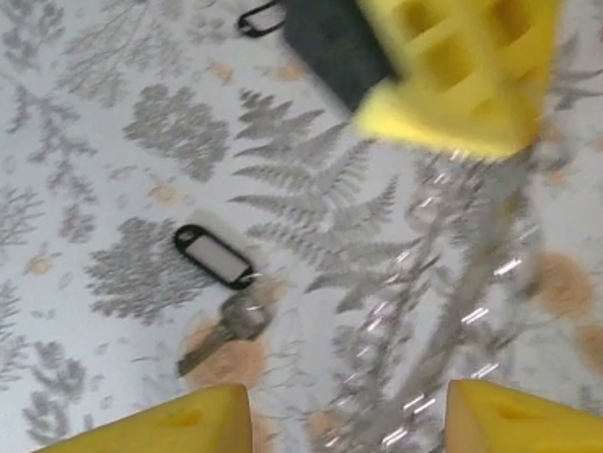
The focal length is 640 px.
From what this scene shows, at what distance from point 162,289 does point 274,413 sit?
0.082m

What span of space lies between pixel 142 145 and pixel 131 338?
11.4 centimetres

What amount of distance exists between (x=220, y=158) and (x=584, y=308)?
0.225m

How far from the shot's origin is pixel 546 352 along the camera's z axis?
0.340 meters

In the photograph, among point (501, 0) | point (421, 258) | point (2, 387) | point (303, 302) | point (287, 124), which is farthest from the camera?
point (287, 124)

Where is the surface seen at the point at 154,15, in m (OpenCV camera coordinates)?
(-0.098, -0.141, 0.420)

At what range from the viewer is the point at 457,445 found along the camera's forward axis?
3.53 inches

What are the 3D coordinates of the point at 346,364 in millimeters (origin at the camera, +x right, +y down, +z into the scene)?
(23, 67, 321)

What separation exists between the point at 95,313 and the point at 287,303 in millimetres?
93

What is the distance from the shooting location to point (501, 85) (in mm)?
132

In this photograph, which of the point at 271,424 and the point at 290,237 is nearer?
the point at 271,424

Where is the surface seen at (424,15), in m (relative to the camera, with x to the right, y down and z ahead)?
(0.026, -0.045, 0.130)

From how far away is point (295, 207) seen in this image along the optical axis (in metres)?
0.362

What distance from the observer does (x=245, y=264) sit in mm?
337

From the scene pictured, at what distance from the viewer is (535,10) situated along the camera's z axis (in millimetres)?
132

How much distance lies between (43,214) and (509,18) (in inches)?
10.65

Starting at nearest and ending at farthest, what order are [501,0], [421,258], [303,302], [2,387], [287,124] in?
[501,0] → [2,387] → [303,302] → [421,258] → [287,124]

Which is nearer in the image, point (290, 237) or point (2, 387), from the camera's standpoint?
point (2, 387)

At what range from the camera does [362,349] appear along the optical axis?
32.5cm

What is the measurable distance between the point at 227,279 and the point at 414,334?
0.101 m

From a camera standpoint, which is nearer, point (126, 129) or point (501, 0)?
point (501, 0)

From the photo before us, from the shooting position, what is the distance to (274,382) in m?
0.311

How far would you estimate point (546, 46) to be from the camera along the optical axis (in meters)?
0.135
